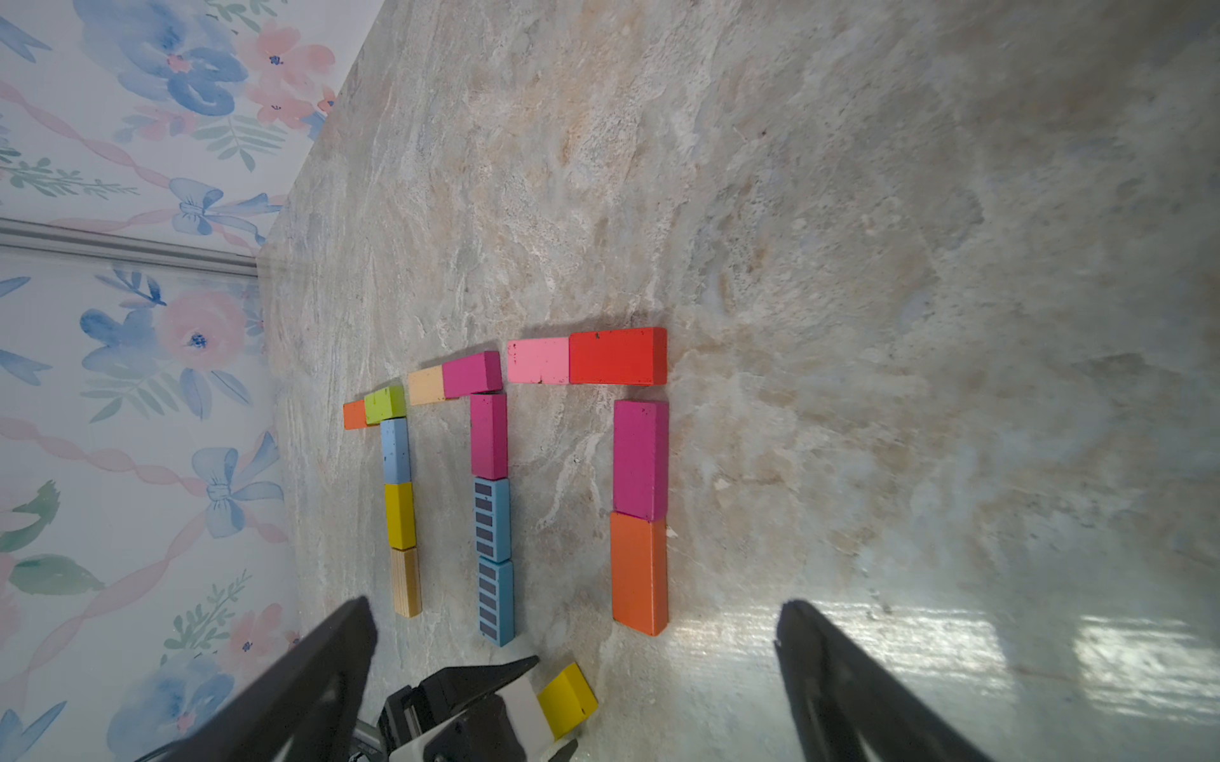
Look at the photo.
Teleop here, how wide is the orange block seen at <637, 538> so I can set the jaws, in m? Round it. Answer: 0.03 metres
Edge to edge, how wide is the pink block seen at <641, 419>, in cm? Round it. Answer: 3 centimetres
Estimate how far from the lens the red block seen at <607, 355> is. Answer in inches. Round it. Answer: 10 inches
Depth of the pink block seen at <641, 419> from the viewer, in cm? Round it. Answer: 24 centimetres
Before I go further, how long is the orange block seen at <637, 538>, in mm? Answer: 61 millimetres
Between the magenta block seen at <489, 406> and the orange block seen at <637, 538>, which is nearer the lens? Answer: the orange block
